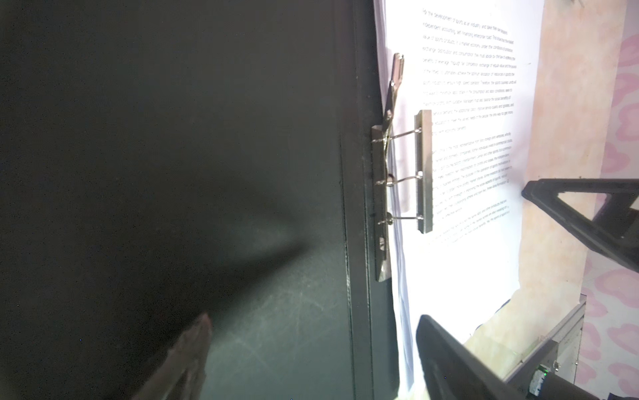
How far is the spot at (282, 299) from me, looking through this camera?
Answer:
0.118 m.
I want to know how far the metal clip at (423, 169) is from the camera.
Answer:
0.130 m.
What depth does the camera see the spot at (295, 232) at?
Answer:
0.118 m.
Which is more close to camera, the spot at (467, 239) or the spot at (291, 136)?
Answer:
The spot at (291, 136).
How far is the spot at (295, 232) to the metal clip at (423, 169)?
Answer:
0.082 m.
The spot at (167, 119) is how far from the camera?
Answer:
0.086 m.
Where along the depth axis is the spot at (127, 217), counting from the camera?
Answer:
0.083 m.
